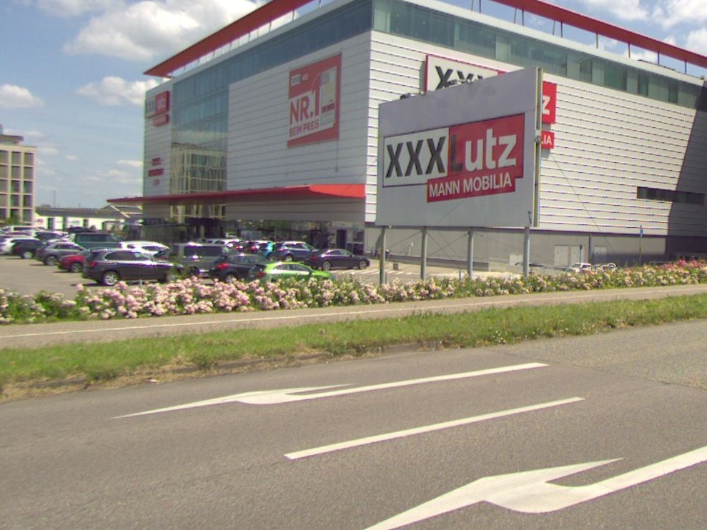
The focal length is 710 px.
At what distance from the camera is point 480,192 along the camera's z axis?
20438 millimetres

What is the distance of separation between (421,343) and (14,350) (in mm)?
4878

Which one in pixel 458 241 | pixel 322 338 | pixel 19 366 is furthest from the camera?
pixel 458 241

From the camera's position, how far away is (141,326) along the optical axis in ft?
37.2

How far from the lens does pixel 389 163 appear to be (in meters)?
24.7

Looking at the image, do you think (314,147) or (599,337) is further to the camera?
(314,147)

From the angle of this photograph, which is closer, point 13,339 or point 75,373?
point 75,373

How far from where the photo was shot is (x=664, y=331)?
11.3 metres

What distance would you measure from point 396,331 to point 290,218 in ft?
228

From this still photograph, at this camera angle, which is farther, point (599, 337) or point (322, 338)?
point (599, 337)

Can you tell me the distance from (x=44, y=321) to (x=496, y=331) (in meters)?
7.27

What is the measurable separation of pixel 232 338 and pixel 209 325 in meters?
2.05

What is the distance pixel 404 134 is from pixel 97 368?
56.7 ft

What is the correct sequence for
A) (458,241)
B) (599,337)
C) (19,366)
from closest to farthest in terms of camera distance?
1. (19,366)
2. (599,337)
3. (458,241)

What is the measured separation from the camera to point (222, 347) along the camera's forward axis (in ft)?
29.1

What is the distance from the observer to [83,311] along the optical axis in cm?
1276

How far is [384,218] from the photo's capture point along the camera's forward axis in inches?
982

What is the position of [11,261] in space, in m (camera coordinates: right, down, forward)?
(-24.33, -0.32, 56.01)

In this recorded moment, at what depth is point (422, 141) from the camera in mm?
22840

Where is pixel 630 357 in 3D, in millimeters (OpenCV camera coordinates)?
(3544, 1149, 8718)

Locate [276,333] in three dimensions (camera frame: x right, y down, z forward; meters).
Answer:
(-0.99, 0.88, 9.77)

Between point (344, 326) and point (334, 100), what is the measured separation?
62.3 m

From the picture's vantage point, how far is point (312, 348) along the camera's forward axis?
923 cm
